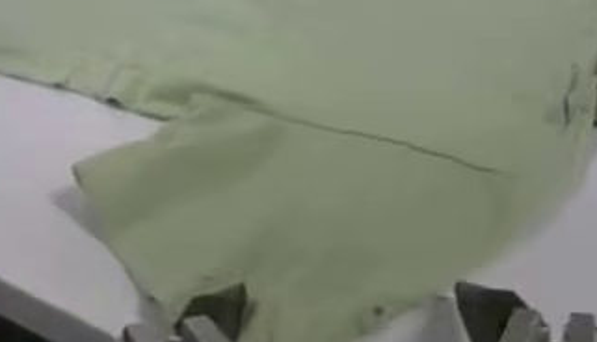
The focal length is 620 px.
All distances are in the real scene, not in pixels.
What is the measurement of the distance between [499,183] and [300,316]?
0.133 meters

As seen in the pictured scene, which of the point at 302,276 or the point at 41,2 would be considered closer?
the point at 302,276

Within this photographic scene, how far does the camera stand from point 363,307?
0.238 meters

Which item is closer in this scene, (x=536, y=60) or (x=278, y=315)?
(x=278, y=315)

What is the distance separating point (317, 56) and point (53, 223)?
217mm

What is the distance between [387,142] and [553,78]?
0.152 metres

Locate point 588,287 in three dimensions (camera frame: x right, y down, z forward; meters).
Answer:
(0.126, 0.051, 0.259)

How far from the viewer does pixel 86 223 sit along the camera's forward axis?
0.296 m

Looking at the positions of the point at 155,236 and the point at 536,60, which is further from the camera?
the point at 536,60

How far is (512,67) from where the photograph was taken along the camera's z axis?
42.1 centimetres

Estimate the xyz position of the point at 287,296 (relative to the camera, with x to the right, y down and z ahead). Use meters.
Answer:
(-0.004, 0.049, 0.242)

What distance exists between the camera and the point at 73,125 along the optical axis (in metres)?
0.372

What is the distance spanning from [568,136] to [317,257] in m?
0.185

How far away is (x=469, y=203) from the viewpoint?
294 millimetres

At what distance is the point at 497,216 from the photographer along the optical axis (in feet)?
0.943

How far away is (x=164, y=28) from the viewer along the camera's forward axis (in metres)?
0.483

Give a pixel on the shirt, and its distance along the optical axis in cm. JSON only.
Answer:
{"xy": [317, 64], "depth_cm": 42.7}

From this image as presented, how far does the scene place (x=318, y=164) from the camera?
320 millimetres
